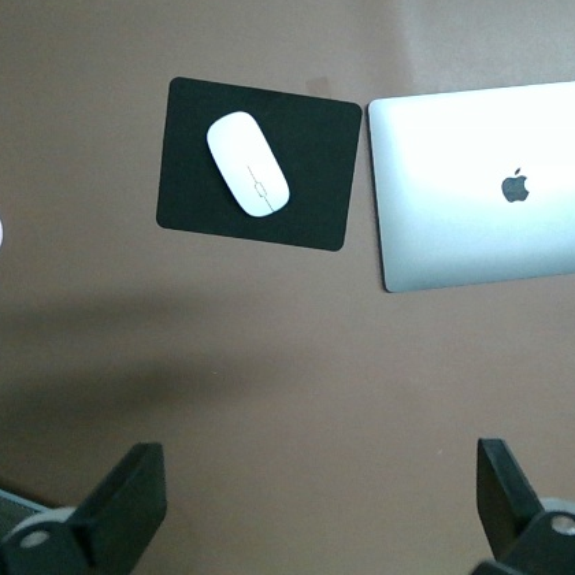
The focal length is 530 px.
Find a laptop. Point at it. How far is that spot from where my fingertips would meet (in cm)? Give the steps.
Where the fingertips would meet: at (324, 452), depth ~ 16.4 cm
Laptop: at (515, 181), depth ~ 58.4 cm
Ahead = object depth - fingertip depth = 58.4 - 16.4 = 42.0 cm
Right of the fingertips ~ 18.4 cm
Down from the fingertips ~ -14.0 cm
Distance = sqrt(ahead**2 + right**2 + down**2) = sqrt(42.0**2 + 18.4**2 + (-14.0)**2) = 47.9 cm
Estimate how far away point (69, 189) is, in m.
0.57
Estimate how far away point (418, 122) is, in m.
0.57
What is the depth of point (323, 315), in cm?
60.0
